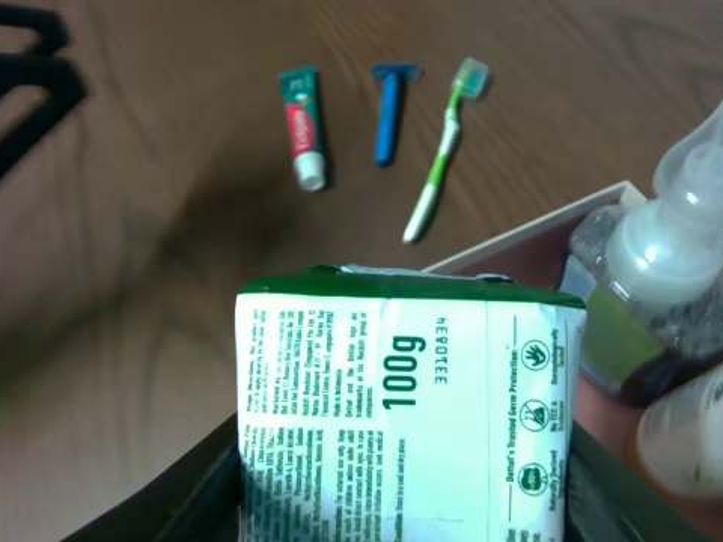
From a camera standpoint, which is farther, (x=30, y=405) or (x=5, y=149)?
(x=30, y=405)

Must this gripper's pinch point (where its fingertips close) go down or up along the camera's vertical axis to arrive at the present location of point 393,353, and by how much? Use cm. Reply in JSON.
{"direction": "up", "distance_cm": 2.3}

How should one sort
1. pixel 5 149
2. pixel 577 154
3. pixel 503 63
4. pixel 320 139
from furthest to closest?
pixel 503 63 → pixel 320 139 → pixel 577 154 → pixel 5 149

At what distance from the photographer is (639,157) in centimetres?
35.7

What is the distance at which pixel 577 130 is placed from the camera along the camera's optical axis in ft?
1.243

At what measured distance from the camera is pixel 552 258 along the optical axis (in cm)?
27.3

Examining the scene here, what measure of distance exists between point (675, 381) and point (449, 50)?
0.354m

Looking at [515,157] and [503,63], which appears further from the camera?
[503,63]

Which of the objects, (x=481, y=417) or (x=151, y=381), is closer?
(x=481, y=417)

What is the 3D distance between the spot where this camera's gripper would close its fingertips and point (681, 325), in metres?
0.153

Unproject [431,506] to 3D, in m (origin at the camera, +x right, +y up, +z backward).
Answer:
(0.010, -0.034, -0.070)

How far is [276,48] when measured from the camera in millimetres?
488

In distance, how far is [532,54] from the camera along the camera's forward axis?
431 mm

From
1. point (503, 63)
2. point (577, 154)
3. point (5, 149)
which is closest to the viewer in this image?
point (5, 149)

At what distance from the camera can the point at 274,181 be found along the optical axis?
40.0 cm

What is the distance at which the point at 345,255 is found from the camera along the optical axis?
1.158 ft

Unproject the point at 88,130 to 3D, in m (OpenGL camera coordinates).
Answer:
(-0.250, 0.130, -0.467)

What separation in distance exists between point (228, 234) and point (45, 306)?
0.458ft

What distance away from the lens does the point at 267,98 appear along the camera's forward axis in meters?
0.452

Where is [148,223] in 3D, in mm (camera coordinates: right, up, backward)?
(-167, 37, -398)

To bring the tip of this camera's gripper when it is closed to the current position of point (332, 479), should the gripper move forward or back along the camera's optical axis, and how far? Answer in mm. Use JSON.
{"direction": "back", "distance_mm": 23}

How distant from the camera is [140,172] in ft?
1.403

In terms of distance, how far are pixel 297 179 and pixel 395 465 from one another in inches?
13.62

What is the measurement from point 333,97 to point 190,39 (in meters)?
0.190

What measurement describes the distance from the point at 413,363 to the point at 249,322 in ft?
0.082

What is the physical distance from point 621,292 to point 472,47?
332 mm

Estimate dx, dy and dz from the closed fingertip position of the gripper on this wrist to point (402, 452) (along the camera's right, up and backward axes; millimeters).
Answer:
(-1, 8, 25)
